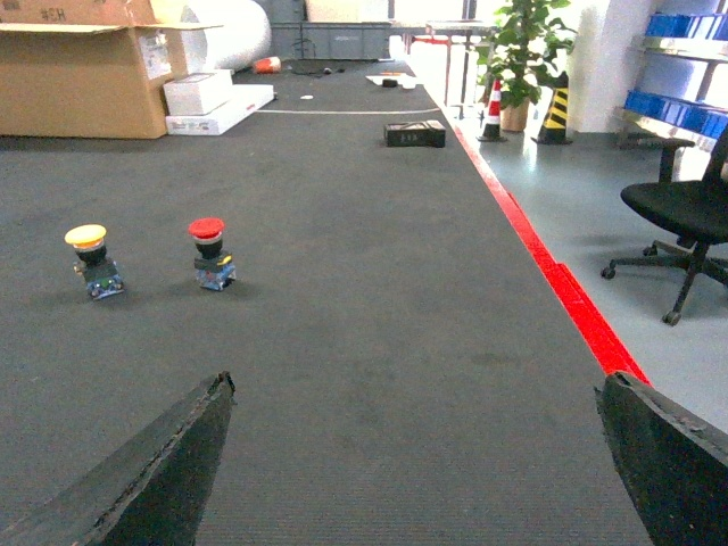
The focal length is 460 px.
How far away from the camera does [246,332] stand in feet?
1.554

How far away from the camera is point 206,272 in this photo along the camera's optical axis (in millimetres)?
531

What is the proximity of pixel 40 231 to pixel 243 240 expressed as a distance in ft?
1.036

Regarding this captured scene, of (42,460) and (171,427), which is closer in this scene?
(171,427)

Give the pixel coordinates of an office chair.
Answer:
[684, 215]

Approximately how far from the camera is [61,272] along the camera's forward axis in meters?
0.576

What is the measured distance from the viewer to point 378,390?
1.330 feet

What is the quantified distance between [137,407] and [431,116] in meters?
1.243

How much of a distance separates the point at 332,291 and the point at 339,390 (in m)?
0.166

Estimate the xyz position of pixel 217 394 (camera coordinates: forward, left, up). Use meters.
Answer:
(0.090, 0.030, -0.022)

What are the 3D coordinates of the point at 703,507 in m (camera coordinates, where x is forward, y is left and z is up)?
(0.073, -0.054, -0.036)

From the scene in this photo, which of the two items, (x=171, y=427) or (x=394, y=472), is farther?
(x=394, y=472)

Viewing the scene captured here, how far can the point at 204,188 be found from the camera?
854 millimetres

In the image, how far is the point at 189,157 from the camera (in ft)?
3.359

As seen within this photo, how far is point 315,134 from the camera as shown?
1.197 m

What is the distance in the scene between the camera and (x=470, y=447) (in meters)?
0.355

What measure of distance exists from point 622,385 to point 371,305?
43.3cm

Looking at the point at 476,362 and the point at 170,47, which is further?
the point at 170,47
